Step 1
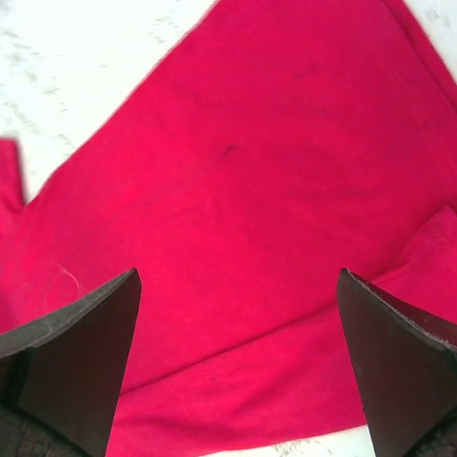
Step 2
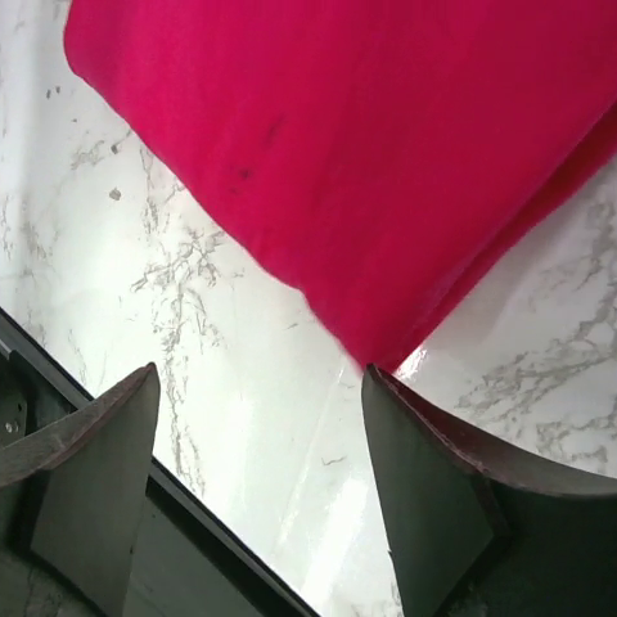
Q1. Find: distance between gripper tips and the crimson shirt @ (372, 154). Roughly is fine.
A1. 0.08 meters

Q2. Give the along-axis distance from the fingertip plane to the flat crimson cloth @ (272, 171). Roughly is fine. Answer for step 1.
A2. 0.14 meters

